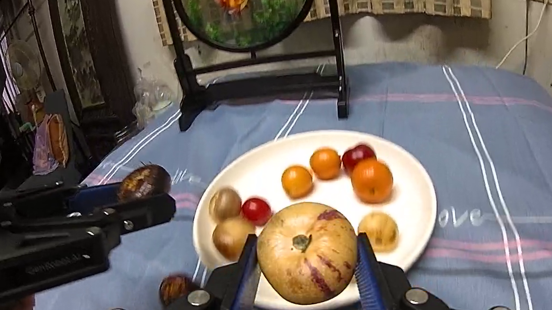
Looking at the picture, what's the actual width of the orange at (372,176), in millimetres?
About 44 mm.
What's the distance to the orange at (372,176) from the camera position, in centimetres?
About 29.5 cm.
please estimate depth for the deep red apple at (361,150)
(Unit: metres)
About 0.333 m.
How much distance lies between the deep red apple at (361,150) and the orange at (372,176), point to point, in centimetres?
About 4.8 cm.
